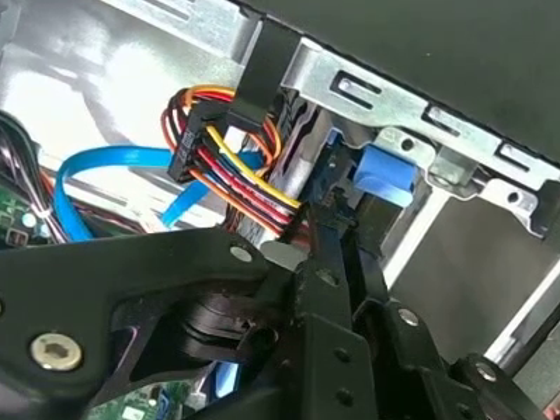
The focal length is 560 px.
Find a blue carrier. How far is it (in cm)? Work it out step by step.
Location: (382, 173)
Opposite edges: (358, 164), (412, 187)
Apparent span = sqrt((412 - 358)**2 + (187 - 164)**2) = 59 px
Physical span ~ 1.7 cm
Depth = focal length * physical span / apparent span = 560 * 1.7 / 59 = 16.1 cm
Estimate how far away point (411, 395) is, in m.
0.10
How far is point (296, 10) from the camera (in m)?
0.12
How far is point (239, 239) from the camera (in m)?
0.12
